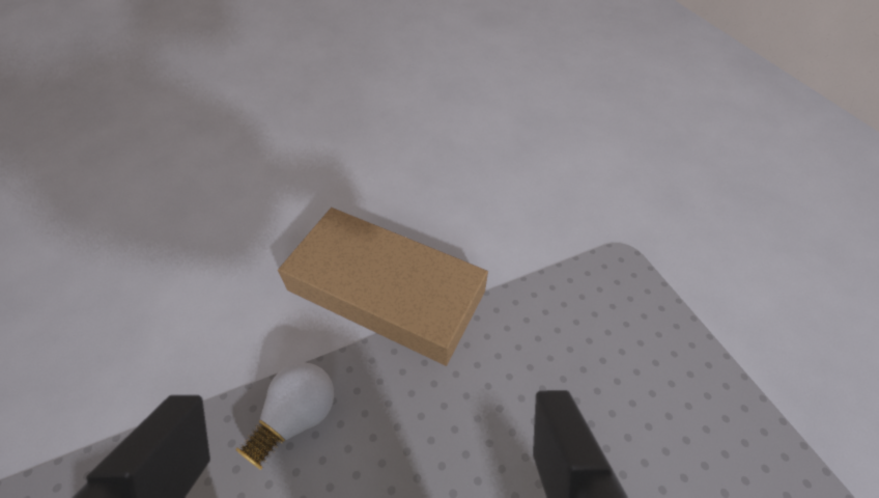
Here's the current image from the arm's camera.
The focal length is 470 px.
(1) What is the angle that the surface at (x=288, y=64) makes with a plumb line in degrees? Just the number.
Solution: 90
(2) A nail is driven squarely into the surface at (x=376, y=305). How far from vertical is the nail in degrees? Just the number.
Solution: 0
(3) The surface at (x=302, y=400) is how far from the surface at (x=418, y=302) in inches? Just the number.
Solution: 3
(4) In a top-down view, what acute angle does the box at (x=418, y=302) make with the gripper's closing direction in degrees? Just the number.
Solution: 27
